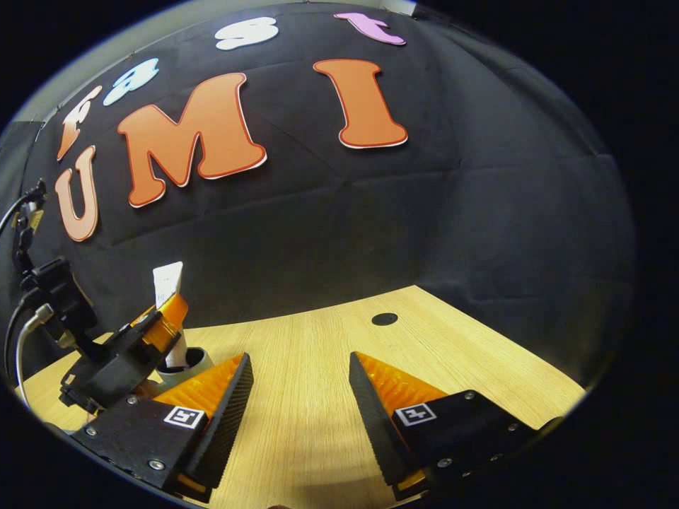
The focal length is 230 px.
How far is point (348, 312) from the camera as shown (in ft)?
1.603

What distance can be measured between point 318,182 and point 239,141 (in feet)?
0.628

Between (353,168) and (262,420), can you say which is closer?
(262,420)

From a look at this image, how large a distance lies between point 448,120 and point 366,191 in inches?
12.53

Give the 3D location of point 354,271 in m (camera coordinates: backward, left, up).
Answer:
(-0.516, -0.035, -0.044)

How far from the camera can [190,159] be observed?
36.3 cm

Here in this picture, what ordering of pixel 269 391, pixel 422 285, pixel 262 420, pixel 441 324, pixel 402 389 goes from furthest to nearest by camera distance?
1. pixel 422 285
2. pixel 441 324
3. pixel 269 391
4. pixel 262 420
5. pixel 402 389

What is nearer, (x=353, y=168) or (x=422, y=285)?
(x=353, y=168)

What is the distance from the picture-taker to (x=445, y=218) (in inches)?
19.36

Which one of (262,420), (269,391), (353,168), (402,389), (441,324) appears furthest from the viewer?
(353,168)

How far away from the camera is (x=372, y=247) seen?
500 mm

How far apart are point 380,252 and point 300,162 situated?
0.279 meters

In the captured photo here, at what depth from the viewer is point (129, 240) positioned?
0.387m

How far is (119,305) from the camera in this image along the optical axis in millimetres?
413

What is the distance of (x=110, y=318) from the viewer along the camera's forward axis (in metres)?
0.395

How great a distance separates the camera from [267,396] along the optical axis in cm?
23.8

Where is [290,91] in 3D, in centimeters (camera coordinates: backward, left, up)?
(-35.0, 7.9, 39.0)

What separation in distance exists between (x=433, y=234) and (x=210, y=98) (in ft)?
2.021

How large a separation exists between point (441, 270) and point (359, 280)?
206mm

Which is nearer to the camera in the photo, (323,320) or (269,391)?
(269,391)

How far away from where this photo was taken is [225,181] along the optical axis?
15.67 inches

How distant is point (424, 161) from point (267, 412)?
0.583 meters

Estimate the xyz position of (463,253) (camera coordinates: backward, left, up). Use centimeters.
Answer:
(-48.0, -29.7, 0.5)
